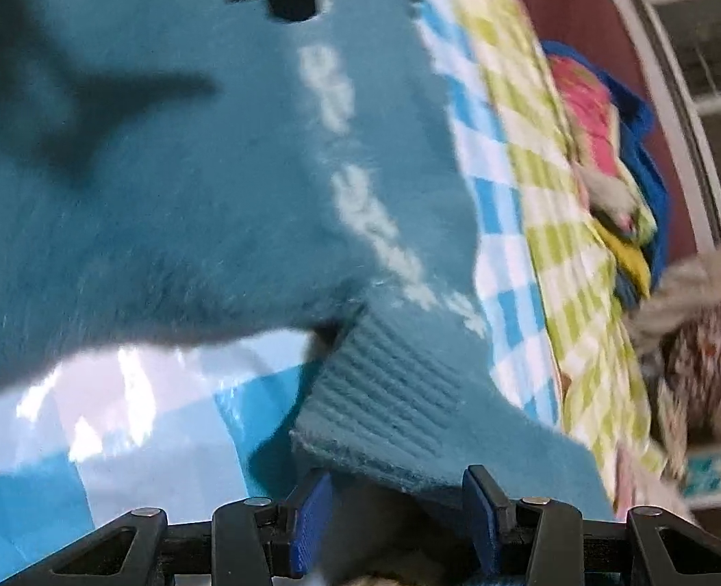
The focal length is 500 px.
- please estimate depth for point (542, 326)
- 57.5 cm
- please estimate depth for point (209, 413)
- 16.8 cm
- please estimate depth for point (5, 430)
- 11.1 cm
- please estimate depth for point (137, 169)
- 15.2 cm
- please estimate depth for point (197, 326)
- 16.1 cm
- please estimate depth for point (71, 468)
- 12.5 cm
